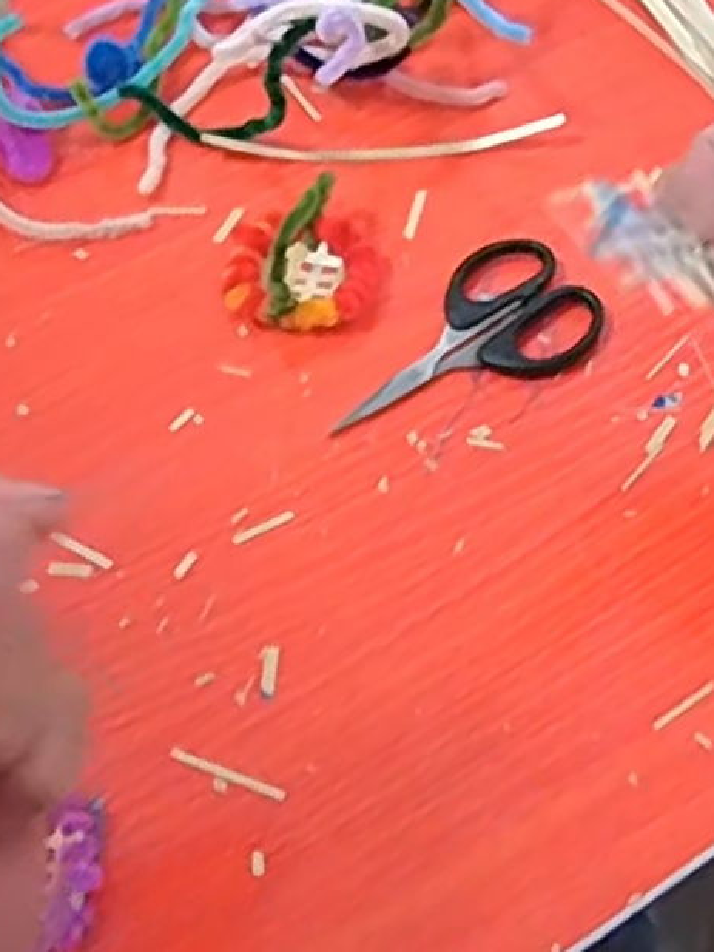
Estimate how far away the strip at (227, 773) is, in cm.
37.0
